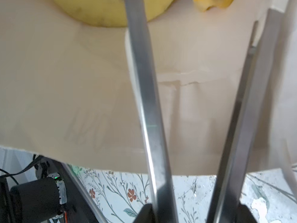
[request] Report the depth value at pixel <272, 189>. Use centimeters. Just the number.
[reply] 14.7
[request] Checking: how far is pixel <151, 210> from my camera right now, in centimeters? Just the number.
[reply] 9.1
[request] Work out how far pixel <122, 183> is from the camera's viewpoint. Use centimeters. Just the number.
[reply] 28.9
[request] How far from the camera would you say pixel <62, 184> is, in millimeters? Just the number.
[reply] 383
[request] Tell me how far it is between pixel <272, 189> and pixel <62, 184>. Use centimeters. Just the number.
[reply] 33.7
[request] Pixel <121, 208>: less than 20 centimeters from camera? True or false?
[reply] false
